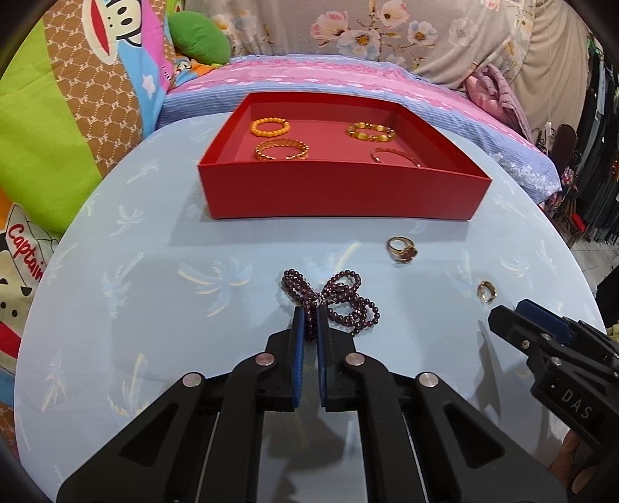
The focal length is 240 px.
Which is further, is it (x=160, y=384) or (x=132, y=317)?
(x=132, y=317)

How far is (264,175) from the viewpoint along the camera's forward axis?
5.88 inches

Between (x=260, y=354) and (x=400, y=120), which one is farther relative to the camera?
(x=400, y=120)

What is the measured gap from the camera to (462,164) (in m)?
0.196

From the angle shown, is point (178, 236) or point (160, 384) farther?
point (178, 236)

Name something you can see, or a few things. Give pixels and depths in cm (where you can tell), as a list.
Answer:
- pale blue tablecloth [155, 310]: 12.4 cm
- red tray [341, 194]: 16.6 cm
- dark purple bead bracelet [333, 300]

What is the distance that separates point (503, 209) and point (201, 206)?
0.341m

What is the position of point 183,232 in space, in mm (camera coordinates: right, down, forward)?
(-98, -15, 167)

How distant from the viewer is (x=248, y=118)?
293mm

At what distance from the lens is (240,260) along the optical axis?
0.154m

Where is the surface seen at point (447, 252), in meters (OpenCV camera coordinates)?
(0.111, 0.001, 0.171)

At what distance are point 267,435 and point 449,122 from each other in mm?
630

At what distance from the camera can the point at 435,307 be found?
138 mm

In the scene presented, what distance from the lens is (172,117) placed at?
1.284 feet

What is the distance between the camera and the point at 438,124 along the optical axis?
1.433 ft

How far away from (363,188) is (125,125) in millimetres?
379

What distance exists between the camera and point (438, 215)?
18.9cm

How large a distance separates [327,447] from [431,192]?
0.186m
